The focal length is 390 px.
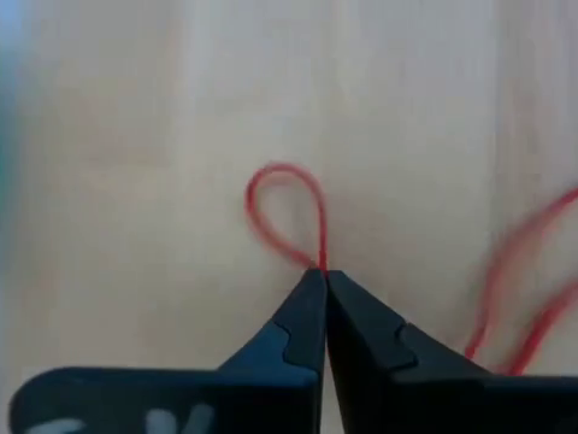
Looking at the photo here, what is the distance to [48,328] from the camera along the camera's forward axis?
0.385 feet

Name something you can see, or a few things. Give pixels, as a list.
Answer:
- thin red rubber band [290,217]

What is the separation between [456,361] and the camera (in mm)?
61

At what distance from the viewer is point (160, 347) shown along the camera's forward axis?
0.114 metres

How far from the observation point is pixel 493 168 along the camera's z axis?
0.111 m

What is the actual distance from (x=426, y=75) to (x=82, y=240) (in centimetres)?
11.5

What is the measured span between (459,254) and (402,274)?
16mm

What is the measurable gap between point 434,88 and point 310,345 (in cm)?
8.5

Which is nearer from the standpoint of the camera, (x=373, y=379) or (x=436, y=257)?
(x=373, y=379)

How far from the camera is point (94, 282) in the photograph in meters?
0.118

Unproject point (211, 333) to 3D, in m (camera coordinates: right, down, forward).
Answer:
(-0.023, 0.034, 0.113)

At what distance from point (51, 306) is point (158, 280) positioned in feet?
0.118

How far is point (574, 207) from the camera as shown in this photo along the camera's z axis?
0.355 feet

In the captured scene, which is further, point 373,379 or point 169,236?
point 169,236

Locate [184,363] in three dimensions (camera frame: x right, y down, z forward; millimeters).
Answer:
(-31, 43, 113)

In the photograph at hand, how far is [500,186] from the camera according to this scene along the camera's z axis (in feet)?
0.362

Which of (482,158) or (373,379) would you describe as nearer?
(373,379)

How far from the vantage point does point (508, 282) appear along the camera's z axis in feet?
0.353
